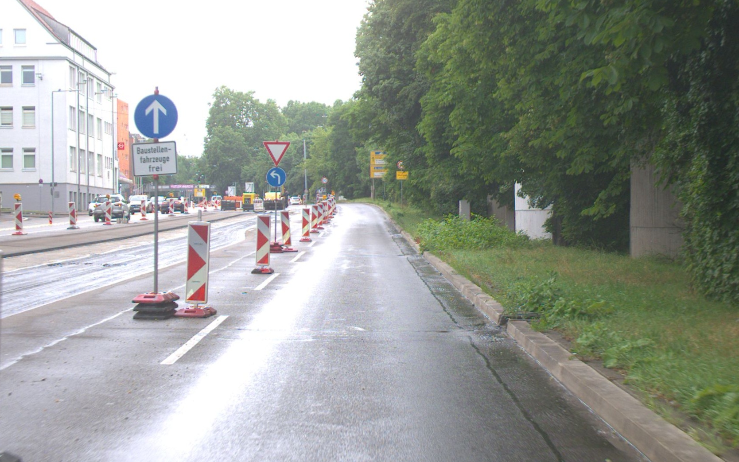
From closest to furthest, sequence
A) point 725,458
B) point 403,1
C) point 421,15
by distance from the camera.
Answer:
point 725,458
point 403,1
point 421,15

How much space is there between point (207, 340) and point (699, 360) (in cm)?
711

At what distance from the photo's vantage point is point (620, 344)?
1385 centimetres

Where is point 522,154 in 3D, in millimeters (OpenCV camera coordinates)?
(3650, -1815, 36232)

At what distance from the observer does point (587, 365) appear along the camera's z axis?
13.4 metres

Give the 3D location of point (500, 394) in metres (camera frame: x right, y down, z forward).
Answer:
(1.06, 1.32, 12.28)

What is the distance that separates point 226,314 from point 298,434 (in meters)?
10.1

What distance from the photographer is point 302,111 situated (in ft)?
149

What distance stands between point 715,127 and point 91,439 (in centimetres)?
1263

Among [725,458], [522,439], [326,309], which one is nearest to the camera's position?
[725,458]

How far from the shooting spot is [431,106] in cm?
6958

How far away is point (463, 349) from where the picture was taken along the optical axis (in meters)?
16.4

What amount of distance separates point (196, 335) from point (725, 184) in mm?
7641

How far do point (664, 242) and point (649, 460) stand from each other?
84.9ft

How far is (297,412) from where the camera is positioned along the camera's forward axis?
11220 mm

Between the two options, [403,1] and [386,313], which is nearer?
[386,313]

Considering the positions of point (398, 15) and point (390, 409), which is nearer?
point (390, 409)

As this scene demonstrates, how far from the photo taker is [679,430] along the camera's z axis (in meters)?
9.46

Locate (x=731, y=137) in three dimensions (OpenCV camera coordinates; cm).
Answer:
(486, -125, 2033)

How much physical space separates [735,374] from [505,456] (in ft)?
8.82

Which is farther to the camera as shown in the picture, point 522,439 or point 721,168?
point 721,168

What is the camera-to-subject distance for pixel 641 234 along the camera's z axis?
1542 inches

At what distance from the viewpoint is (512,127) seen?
1754 inches
